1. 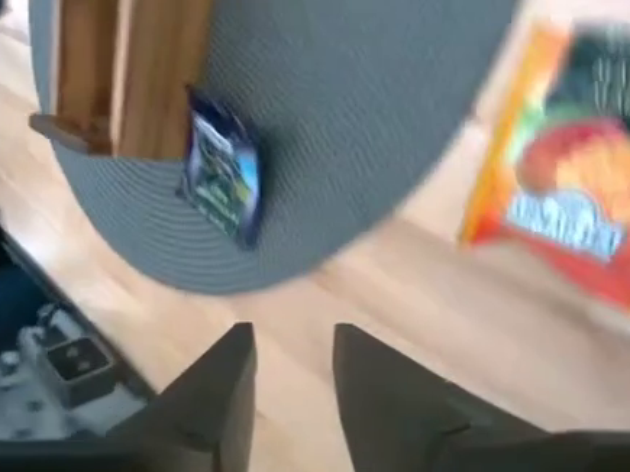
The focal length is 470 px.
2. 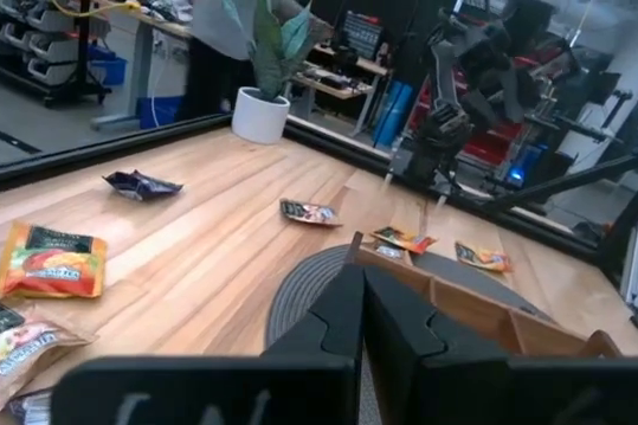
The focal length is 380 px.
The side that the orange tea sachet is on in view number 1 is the right.
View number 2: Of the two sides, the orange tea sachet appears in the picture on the left.
